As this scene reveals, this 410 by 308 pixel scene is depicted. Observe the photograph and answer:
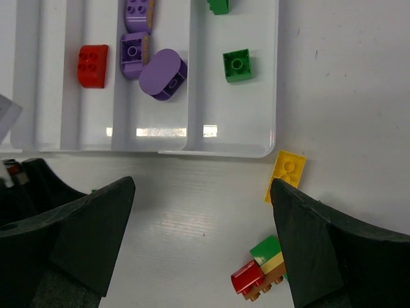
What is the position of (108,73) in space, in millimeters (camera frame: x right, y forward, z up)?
(-147, 362, 115)

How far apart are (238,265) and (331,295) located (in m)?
0.26

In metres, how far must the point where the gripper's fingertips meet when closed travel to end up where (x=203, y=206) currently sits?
0.19

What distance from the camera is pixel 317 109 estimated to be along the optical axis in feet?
1.00

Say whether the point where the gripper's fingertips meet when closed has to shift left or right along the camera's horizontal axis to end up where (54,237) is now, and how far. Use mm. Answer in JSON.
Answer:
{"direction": "left", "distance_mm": 42}

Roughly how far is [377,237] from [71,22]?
434 millimetres

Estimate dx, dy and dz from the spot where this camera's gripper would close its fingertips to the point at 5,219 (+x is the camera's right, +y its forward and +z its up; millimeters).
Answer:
(-157, 48, -34)

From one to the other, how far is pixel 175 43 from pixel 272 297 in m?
0.35

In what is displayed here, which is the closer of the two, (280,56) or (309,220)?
(309,220)

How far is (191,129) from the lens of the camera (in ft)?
1.05

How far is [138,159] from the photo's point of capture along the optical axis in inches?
13.84

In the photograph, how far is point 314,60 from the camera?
0.31 metres

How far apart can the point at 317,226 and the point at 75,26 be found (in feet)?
1.38

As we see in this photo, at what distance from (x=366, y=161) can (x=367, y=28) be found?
15.9 centimetres

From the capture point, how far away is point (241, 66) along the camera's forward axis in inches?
11.94

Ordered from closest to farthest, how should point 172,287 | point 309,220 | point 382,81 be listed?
1. point 309,220
2. point 382,81
3. point 172,287

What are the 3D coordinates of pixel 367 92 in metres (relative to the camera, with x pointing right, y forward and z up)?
(0.187, 0.294, 0.071)

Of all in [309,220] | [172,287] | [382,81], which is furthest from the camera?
[172,287]

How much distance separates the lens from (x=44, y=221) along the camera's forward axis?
0.08m

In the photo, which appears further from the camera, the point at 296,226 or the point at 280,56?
the point at 280,56

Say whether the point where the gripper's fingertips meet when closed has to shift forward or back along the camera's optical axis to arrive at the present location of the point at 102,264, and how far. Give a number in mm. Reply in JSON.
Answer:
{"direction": "back", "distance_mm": 41}

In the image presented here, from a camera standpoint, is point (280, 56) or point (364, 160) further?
point (280, 56)

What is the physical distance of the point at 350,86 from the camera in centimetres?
29.9

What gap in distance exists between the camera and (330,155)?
300 mm

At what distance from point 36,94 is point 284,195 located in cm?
41.9

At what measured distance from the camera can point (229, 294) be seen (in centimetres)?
31.9

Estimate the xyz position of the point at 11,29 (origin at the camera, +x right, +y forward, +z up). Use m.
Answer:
(-0.321, 0.403, 0.200)
